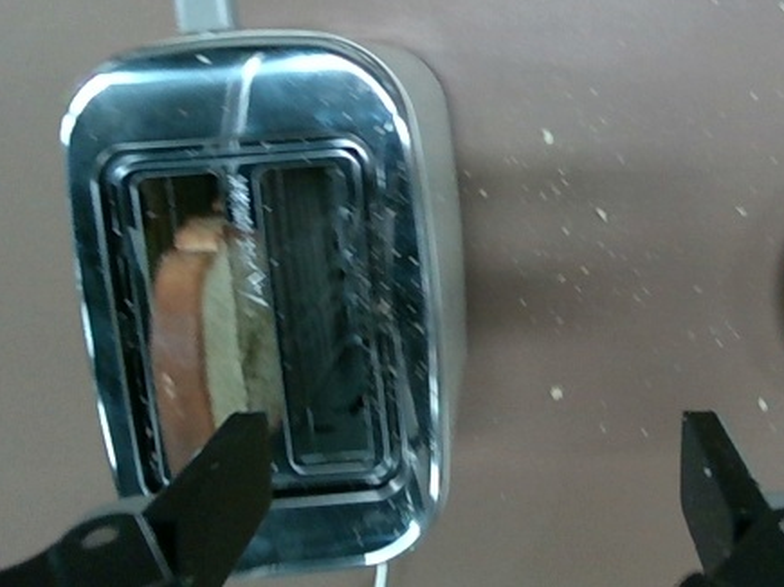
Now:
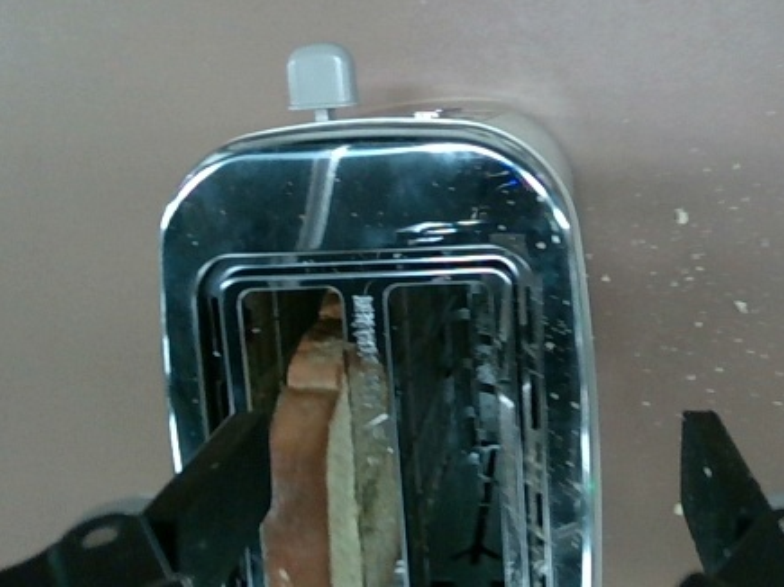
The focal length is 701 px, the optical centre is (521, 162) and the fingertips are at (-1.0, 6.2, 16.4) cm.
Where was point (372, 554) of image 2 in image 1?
[257, 395]
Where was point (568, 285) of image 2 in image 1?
[404, 163]
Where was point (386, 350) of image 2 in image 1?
[259, 223]
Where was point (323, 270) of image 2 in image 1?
[205, 158]
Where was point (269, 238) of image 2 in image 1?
[156, 131]
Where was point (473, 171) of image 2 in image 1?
[325, 73]
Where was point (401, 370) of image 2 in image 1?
[277, 245]
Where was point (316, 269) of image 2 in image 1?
[199, 157]
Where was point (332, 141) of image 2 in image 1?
[209, 50]
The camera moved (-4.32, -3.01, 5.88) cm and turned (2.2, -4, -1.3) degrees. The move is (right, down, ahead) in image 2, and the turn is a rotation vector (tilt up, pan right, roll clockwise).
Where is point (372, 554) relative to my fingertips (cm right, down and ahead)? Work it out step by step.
In image 1: (257, 395)
Lens distortion: small
With the camera's turn undone = (257, 395) rotated by (-2.2, 4, 1.3) degrees = (303, 414)
Parallax in y = 414 − 554 = -140 px
Pixels from centre = 414 − 162 = 252 px
Depth = (focal length × move down − pixels from centre × move ahead) / parallax = (701 × (-3.01) − 252 × 5.88) / (-140) = (-2110.01 − 1481.76) / (-140) = -3591.77 / (-140) = 25.7 cm
Right of the camera ≈ -5.5 cm
Down from the camera ≈ 14.6 cm
Offset = (right, down, depth) − fingertips = (-5.5, 14.6, 25.7) − (-1.0, 6.2, 16.4) = (-4.5, 8.4, 9.3) cm
Between the fingers? no
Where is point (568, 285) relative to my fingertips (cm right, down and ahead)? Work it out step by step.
In image 1: (404, 163)
Lens distortion: small
With the camera's turn undone = (404, 163) rotated by (-2.2, 4, 1.3) degrees = (453, 188)
Parallax in x = 453 − 568 = -115 px
Pixels from centre = 453 − 521 = -68 px
Depth = (focal length × move right − pixels from centre × move ahead) / parallax = (701 × (-4.32) − (-68) × 5.88) / (-115) = (-3028.32 − (-399.84)) / (-115) = -2628.48 / (-115) = 22.9 cm
Right of the camera = (x − centre x) × depth / focal length = (568 − 521) × 22.9 / 701 = 1.5 cm
Down from the camera = (y − centre y) × depth / focal length = (285 − 162) × 22.9 / 701 = 4.0 cm
Offset = (right, down, depth) − fingertips = (1.5, 4.0, 22.9) − (-1.0, 6.2, 16.4) = (2.5, -2.2, 6.5) cm
Between the fingers? no
